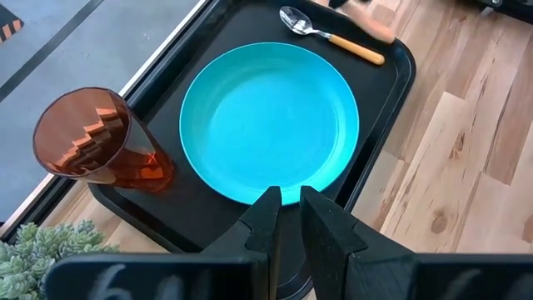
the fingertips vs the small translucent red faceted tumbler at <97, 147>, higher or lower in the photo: lower
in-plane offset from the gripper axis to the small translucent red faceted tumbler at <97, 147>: 203 mm to the left, 41 mm down
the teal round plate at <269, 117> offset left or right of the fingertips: 10 mm to the left
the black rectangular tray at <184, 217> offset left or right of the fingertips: 127 mm to the left
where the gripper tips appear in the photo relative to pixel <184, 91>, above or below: below
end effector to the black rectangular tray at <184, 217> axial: 221 mm
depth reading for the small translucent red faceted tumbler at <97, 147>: 299 mm
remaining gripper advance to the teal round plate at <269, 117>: 312 mm
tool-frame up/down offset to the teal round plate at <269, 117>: 35 mm down
